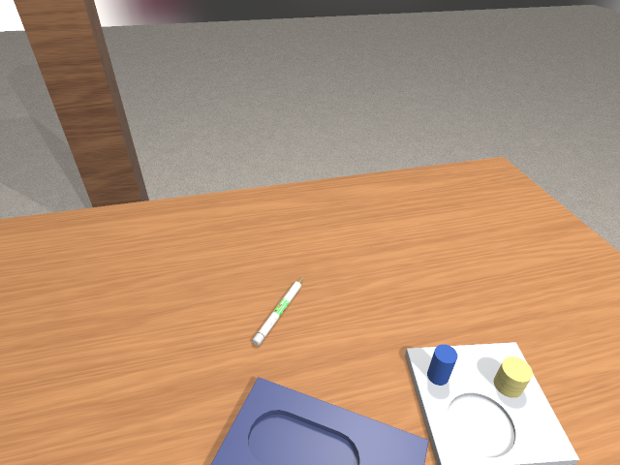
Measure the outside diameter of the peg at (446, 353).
approximately 18 millimetres
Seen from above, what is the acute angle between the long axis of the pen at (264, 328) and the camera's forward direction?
approximately 26 degrees
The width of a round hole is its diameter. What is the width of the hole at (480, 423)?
approximately 50 millimetres
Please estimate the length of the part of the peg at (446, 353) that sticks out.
approximately 31 millimetres
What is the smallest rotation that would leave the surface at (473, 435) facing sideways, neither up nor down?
approximately 90 degrees
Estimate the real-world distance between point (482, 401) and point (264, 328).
approximately 192 millimetres
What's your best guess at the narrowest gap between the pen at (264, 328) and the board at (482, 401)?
approximately 119 millimetres
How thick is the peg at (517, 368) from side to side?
approximately 23 millimetres
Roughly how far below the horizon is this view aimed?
approximately 39 degrees
